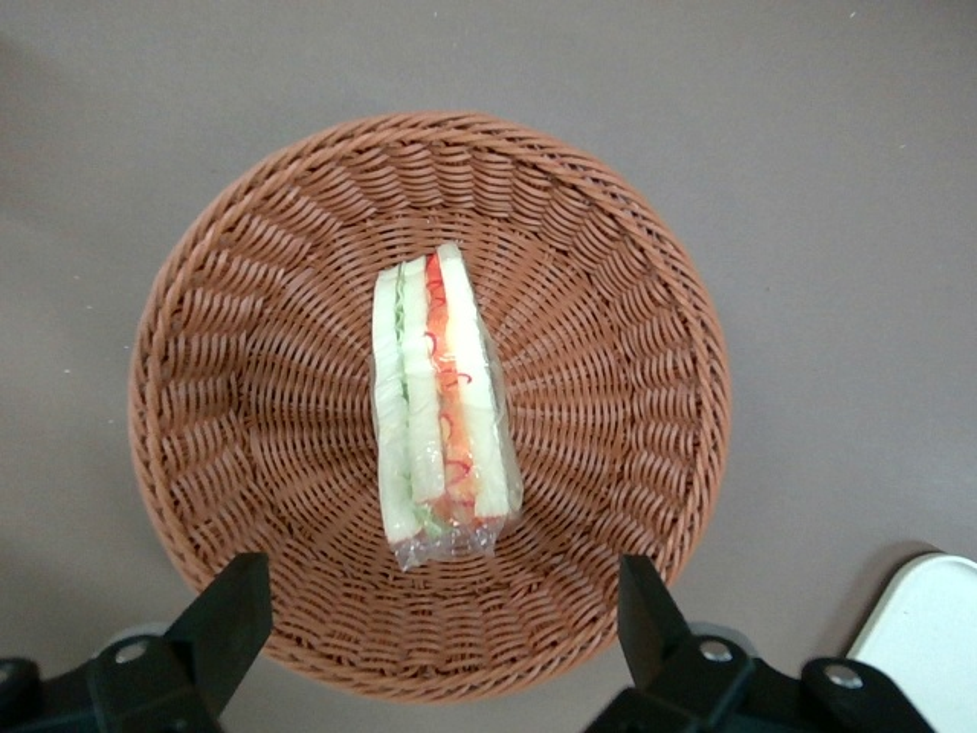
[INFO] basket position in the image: (611, 306)
